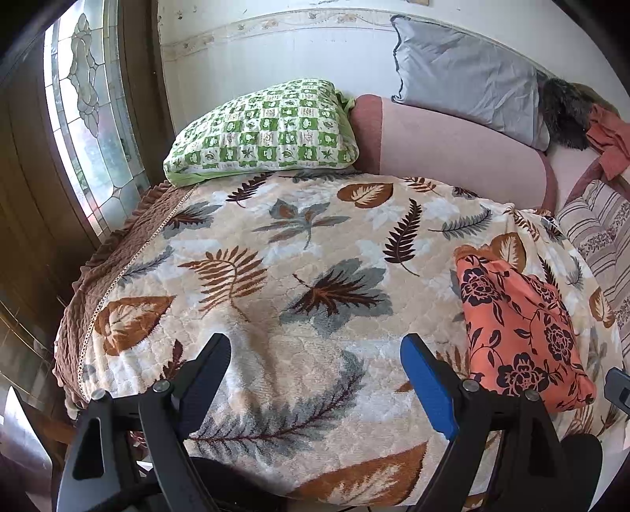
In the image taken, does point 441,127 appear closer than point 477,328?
No

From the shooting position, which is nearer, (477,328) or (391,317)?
(477,328)

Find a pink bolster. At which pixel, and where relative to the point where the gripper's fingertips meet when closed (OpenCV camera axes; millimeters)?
(453, 150), offset (412, -391, 430)

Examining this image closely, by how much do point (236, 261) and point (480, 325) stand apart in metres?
0.364

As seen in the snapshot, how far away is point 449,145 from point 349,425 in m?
0.729

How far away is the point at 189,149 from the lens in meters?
0.495

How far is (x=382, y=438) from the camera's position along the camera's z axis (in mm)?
201

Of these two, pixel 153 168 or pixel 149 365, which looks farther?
pixel 153 168

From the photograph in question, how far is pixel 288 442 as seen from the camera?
0.660ft

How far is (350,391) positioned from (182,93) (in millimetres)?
1318

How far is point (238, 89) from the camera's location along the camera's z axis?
785 mm

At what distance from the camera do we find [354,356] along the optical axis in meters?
0.268

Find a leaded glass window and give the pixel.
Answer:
(91,118)

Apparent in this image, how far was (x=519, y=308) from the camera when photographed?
9.96 inches

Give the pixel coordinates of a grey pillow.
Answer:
(465, 75)

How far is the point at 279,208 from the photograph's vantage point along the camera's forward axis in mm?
484

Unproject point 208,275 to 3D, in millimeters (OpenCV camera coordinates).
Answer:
(-165, 8, 355)

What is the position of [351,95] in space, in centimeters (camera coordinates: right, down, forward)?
(14.2, -66.4, 73.0)

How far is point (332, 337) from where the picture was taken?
285 mm

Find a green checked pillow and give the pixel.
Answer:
(264,130)

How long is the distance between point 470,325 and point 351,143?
512mm
